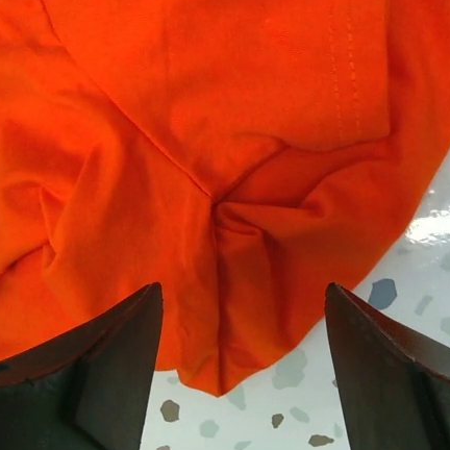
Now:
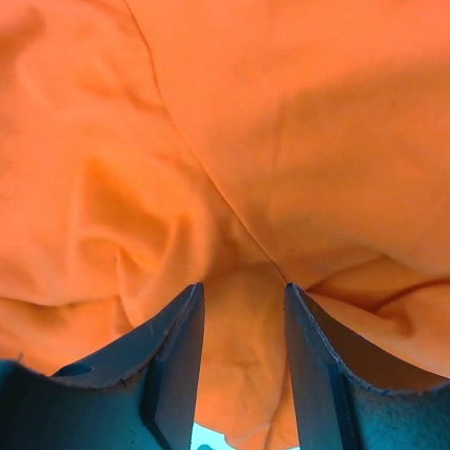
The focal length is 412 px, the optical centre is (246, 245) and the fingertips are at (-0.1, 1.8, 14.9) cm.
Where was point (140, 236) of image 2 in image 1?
[59, 177]
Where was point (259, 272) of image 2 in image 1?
[173, 185]
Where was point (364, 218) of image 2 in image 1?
[257, 110]
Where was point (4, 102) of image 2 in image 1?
out of view
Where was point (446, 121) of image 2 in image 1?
[310, 8]
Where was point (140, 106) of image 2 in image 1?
[41, 52]
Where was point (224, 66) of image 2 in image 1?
out of view
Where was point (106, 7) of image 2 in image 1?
out of view
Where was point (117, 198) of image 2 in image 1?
[34, 146]
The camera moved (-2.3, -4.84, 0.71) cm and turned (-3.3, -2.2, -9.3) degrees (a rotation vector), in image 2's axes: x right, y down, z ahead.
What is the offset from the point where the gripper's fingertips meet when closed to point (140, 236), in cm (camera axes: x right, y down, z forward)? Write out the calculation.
Match in image 1: (59, 177)
Lens distortion: small
Without the rotation = (59, 177) rotated by (3.3, 2.2, 9.3) degrees = (91, 126)
Shift in y = 126 - 236 = -110 px
Pixels from centre = 126 - 245 = -119 px
Depth = (focal length * move down - pixels from centre * move ahead) / shift = (412 * (-4.84) - (-119) * 0.71) / (-110) = (-1994.08 - (-84.49)) / (-110) = -1909.59 / (-110) = 17.4 cm
Right of the camera = (x - centre x) * depth / focal length = (140 - 246) * 17.4 / 412 = -4.5 cm
Down from the camera = (y - centre y) * depth / focal length = (236 - 245) * 17.4 / 412 = -0.4 cm
Offset = (right, down, depth) - fingertips = (-4.5, -0.4, 17.4) - (-0.1, 1.8, 14.9) = (-4.4, -2.2, 2.5) cm
Is that point where the fingertips would close? no
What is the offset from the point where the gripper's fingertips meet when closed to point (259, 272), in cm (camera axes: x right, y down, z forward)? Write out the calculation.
Match in image 1: (173, 185)
Lens distortion: small
Without the rotation = (173, 185) rotated by (3.3, 2.2, 9.3) degrees = (201, 151)
Shift in y = 151 - 272 = -121 px
Pixels from centre = 151 - 245 = -94 px
Depth = (focal length * move down - pixels from centre * move ahead) / shift = (412 * (-4.84) - (-94) * 0.71) / (-121) = (-1994.08 - (-66.74)) / (-121) = -1927.34 / (-121) = 15.9 cm
Right of the camera = (x - centre x) * depth / focal length = (259 - 246) * 15.9 / 412 = 0.5 cm
Down from the camera = (y - centre y) * depth / focal length = (272 - 245) * 15.9 / 412 = 1.0 cm
Offset = (right, down, depth) - fingertips = (0.5, 1.0, 15.9) - (-0.1, 1.8, 14.9) = (0.6, -0.8, 1.0) cm
Is that point where the fingertips would close? maybe
